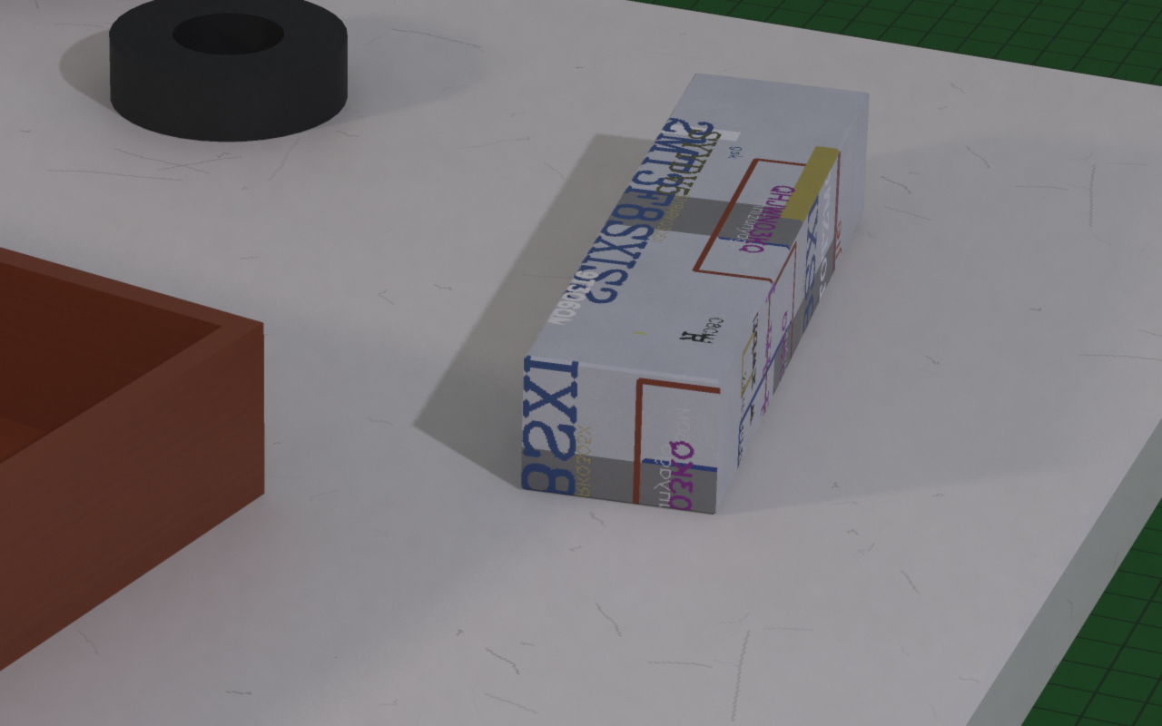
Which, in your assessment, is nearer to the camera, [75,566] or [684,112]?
[75,566]

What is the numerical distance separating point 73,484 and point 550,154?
0.984 feet

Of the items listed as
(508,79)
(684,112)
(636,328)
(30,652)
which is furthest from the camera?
(508,79)

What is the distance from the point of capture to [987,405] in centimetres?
128.2

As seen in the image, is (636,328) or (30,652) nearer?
(30,652)

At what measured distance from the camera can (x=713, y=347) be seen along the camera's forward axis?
1.224m

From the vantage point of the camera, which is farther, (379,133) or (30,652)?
(379,133)

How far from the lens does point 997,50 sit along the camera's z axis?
3.481 metres

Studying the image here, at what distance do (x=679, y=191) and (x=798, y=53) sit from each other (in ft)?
0.635

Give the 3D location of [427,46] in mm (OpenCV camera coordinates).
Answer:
(-45, -93, 1490)

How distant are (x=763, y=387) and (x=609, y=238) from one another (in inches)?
2.20

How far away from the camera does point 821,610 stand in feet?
3.876

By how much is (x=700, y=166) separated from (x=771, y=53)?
175 mm

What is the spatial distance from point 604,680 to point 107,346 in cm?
16.3

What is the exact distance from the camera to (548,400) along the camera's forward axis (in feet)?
4.005

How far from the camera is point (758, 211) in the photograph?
4.258ft

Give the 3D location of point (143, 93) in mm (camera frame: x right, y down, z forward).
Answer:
(-123, -76, 1425)

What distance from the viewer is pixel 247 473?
121.9 cm

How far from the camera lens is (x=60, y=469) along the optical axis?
1148mm

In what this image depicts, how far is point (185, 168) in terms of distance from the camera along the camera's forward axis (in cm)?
140.6

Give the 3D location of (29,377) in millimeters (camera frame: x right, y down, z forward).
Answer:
(-136, 3, 1246)

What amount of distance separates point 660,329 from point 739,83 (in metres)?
0.159

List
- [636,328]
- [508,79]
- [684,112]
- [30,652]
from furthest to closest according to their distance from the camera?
1. [508,79]
2. [684,112]
3. [636,328]
4. [30,652]
